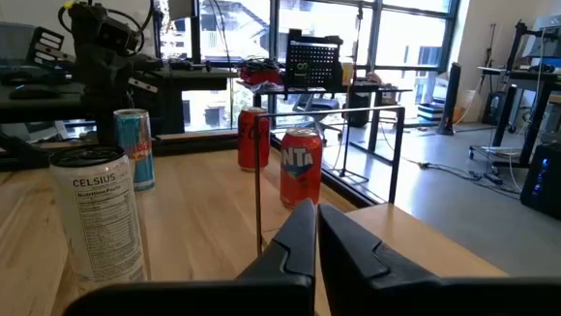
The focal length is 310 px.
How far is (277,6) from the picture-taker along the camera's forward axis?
3.684 metres

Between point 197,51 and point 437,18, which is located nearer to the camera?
point 197,51

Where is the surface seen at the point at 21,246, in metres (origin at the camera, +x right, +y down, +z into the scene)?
(-0.319, 0.109, 0.395)

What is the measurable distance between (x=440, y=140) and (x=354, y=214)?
432.4 centimetres

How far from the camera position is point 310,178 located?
0.487 m

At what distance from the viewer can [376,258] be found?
0.213ft

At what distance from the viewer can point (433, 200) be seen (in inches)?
98.00

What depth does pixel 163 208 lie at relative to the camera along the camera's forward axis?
0.495 m

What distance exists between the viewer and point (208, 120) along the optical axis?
3.569 meters

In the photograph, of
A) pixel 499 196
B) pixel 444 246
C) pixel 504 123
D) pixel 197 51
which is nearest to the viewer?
pixel 444 246

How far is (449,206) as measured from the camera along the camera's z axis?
7.814 feet

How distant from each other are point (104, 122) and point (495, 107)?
18.764 ft

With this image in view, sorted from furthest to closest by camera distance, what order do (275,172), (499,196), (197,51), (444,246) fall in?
(499,196), (197,51), (275,172), (444,246)

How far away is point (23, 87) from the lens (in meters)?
1.006

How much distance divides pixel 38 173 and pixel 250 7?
11.394ft

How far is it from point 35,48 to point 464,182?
3187 mm

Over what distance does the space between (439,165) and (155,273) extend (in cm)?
343.5

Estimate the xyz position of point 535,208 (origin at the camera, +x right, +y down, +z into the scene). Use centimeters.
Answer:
(204.6, 40.8, 241.1)

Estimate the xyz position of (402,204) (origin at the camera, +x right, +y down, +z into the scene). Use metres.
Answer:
(0.964, 0.362, 2.427)

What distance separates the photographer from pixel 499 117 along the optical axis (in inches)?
137.38

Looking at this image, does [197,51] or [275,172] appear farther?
[197,51]

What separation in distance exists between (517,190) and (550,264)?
118.0 cm
